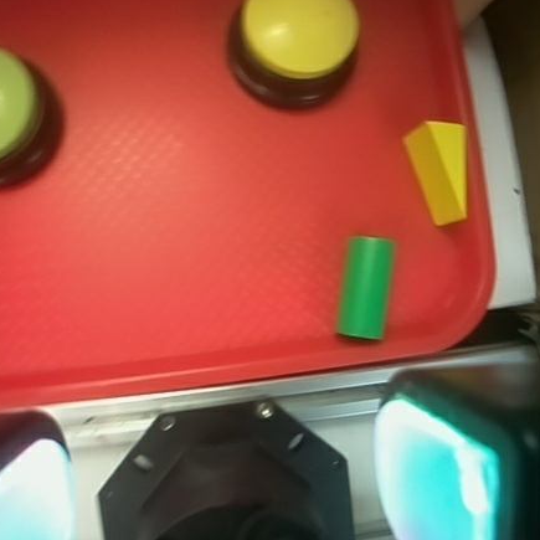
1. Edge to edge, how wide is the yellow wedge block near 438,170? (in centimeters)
~3.3 cm
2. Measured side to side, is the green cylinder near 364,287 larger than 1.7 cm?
Yes
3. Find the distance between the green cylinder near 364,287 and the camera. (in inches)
~10.1 in
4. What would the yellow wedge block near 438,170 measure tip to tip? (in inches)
~2.8 in
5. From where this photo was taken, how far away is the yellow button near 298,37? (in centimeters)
~25.1 cm
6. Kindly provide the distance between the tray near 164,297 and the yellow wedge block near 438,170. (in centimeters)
~20.2 cm
